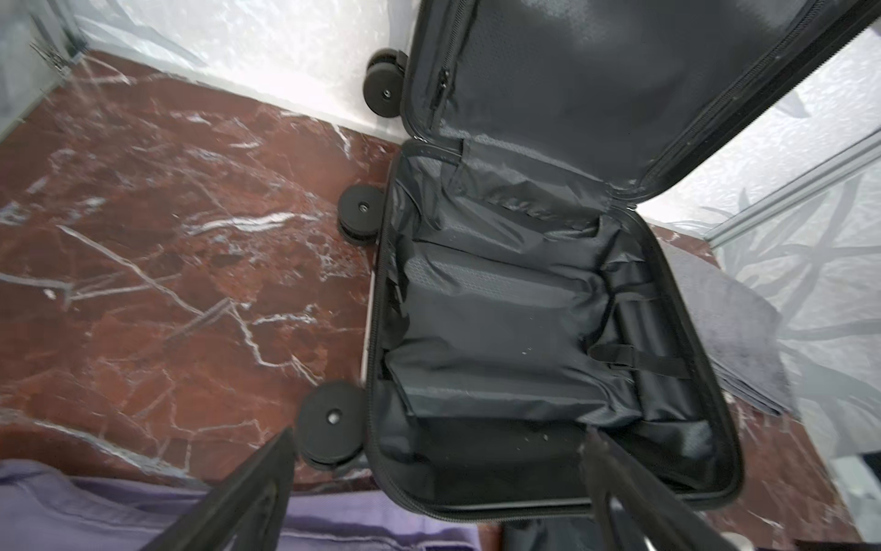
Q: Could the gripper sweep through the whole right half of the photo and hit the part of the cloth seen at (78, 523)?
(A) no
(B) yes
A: A
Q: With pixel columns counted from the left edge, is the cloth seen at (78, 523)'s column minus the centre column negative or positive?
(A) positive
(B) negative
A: B
